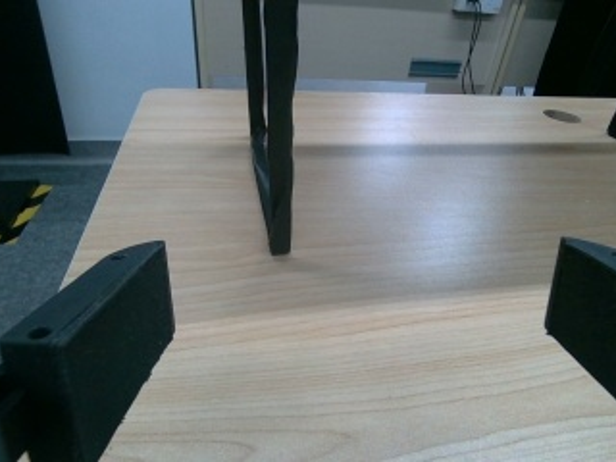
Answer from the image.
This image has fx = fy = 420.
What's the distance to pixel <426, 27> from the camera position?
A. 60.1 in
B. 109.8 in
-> A. 60.1 in
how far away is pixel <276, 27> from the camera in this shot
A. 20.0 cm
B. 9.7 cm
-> A. 20.0 cm
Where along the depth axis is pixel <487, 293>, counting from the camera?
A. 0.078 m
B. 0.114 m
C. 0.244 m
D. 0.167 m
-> C. 0.244 m
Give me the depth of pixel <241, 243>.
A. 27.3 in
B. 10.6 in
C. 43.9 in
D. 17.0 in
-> B. 10.6 in
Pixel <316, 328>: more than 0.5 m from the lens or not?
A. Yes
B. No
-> B. No
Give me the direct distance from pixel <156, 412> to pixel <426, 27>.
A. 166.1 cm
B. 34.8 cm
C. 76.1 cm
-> A. 166.1 cm
